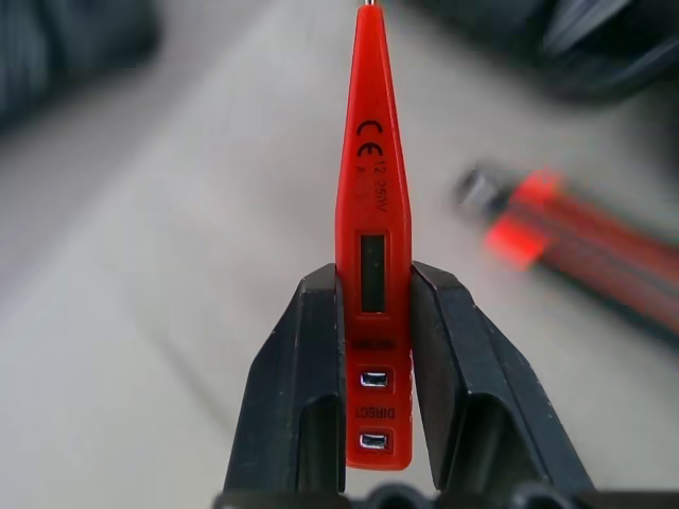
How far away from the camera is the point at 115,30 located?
18.7cm

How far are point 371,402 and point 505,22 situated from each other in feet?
0.45

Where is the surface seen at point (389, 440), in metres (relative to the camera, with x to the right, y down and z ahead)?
(0.012, 0.043, 0.094)

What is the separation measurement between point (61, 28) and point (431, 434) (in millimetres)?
226

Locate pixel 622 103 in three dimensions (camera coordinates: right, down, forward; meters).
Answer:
(0.101, -0.053, 0.146)

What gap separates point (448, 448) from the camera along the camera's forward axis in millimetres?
65

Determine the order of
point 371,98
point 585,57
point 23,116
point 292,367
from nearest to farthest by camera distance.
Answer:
point 292,367 → point 371,98 → point 585,57 → point 23,116

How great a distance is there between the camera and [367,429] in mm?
94

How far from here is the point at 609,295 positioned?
0.14 m

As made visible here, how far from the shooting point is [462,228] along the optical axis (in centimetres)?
15.8

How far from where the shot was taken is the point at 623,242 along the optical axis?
135 millimetres

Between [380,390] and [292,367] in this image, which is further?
[380,390]

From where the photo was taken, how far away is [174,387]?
0.569ft

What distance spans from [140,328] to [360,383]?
12.9cm

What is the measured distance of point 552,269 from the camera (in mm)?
143

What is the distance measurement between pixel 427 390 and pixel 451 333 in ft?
0.05

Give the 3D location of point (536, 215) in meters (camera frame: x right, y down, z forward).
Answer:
(0.069, -0.013, 0.145)

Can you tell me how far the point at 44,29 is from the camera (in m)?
0.19

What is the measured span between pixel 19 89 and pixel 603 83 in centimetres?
24.8

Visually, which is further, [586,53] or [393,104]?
[586,53]

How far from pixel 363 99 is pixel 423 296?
0.140ft

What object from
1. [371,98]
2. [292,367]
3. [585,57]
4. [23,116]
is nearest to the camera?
[292,367]

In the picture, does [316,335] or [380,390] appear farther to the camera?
[380,390]
